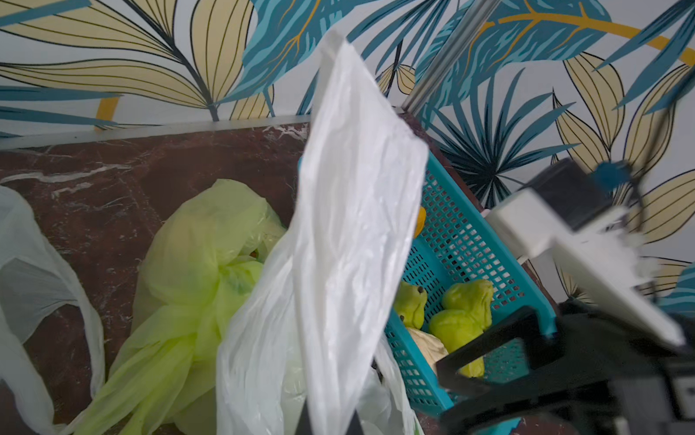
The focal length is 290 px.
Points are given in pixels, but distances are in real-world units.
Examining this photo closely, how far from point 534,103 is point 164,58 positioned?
26.83 inches

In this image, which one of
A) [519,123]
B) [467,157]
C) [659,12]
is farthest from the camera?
[467,157]

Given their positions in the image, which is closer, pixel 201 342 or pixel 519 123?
pixel 201 342

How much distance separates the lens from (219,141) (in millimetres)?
446

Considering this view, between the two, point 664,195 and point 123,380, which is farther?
point 664,195

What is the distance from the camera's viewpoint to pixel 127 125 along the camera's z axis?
0.401 m

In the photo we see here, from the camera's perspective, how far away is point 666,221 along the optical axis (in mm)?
544

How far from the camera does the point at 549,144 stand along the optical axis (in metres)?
0.636

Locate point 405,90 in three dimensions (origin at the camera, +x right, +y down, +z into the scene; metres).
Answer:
(0.147, -0.308, 0.775)

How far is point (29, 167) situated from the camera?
0.995 feet

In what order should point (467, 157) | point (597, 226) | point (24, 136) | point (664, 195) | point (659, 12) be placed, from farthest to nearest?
point (467, 157) > point (664, 195) > point (659, 12) > point (24, 136) > point (597, 226)

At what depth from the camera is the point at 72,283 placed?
263mm

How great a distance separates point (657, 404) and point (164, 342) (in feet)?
0.857

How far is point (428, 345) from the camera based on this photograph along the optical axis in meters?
0.372

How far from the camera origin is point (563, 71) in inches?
23.35

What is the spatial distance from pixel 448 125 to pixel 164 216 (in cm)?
68.6

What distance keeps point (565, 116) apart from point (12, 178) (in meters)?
0.858

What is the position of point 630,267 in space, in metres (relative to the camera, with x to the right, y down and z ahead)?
(0.144, 0.024, 0.162)

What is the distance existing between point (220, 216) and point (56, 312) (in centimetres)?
18.8

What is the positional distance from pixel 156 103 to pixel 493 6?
2.246ft

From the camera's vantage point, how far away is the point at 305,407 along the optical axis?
78mm

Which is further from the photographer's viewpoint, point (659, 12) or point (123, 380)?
point (659, 12)

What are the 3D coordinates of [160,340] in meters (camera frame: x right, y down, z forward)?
(-0.134, 0.082, 0.202)
